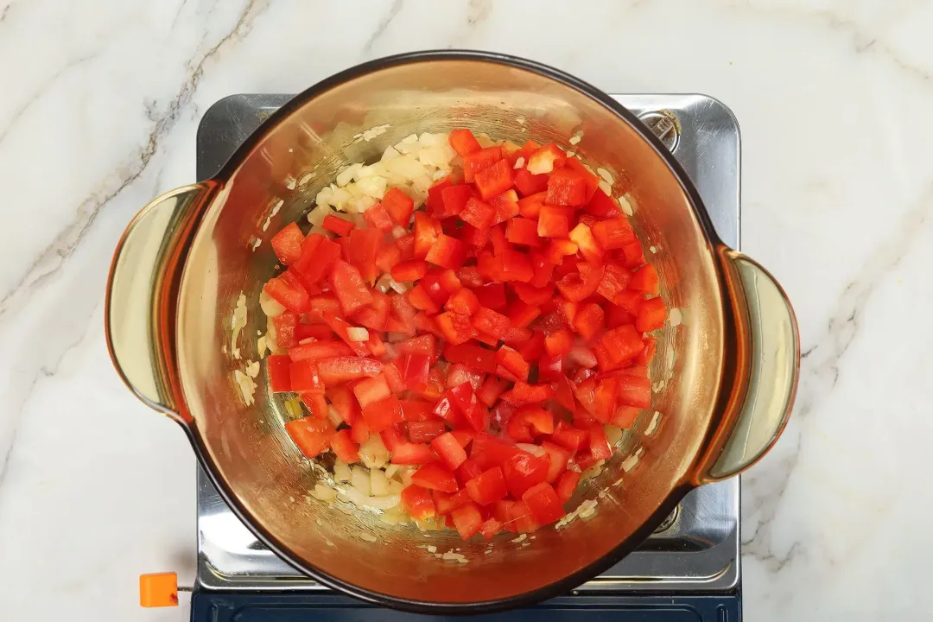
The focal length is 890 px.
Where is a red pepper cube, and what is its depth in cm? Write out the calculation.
Pixel: (350, 288)
Edges: (338, 260), (359, 307)
Apparent size = √((359 - 338)² + (307 - 260)²) = 51 px
Physical size ≈ 2.5 cm
Distance = focal length · physical size / apparent size = 890 · 2.5 / 51 = 43.6 cm
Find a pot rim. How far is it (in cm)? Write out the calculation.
Pixel: (582, 572)
Edges: (433, 613), (479, 54)
Apparent size = √((479 - 433)² + (613 - 54)²) = 561 px
Physical size ≈ 23.8 cm
Distance = focal length · physical size / apparent size = 890 · 23.8 / 561 = 37.8 cm
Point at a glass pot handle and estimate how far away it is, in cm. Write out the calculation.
Pixel: (753, 370)
Edges: (742, 470), (764, 269)
Apparent size = √((764 - 742)² + (470 - 269)²) = 202 px
Physical size ≈ 8.6 cm
Distance = focal length · physical size / apparent size = 890 · 8.6 / 202 = 37.9 cm
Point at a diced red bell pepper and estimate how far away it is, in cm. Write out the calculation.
Pixel: (347, 368)
Edges: (318, 371), (382, 366)
Apparent size = √((382 - 318)² + (371 - 366)²) = 64 px
Physical size ≈ 3.1 cm
Distance = focal length · physical size / apparent size = 890 · 3.1 / 64 = 43.1 cm
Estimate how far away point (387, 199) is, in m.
0.442
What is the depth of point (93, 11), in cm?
52.9
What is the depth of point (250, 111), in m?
0.487
